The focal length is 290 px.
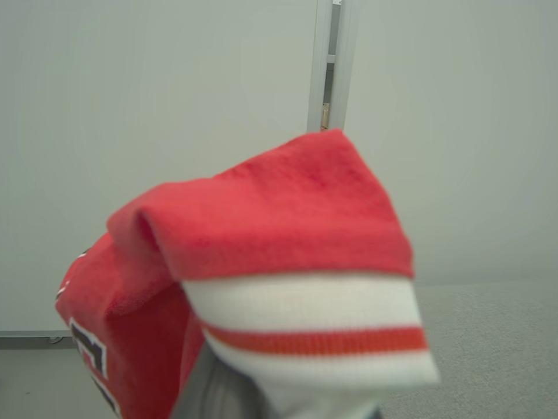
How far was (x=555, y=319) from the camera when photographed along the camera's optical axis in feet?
1.33

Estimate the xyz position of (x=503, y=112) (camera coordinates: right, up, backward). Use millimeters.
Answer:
(543, 235, -706)

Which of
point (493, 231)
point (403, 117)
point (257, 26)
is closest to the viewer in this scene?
point (257, 26)

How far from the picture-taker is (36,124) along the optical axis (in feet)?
1.86

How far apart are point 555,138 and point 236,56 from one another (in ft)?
2.72

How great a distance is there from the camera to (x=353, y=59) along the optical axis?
0.63 m

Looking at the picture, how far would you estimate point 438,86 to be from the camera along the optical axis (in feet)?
2.19

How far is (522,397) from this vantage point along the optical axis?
0.28 m

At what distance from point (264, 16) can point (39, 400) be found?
0.99 m

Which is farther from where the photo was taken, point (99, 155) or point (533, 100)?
point (533, 100)

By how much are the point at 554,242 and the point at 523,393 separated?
2.670 feet

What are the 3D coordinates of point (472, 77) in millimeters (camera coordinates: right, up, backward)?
(441, 301, -670)

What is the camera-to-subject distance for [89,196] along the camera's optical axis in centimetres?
62.4

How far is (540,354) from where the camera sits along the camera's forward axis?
33.5 centimetres

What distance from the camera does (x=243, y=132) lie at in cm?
64.1

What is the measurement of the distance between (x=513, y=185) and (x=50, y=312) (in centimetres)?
126.7

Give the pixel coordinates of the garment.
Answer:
(273, 227)

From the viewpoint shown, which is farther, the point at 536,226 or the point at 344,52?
the point at 536,226
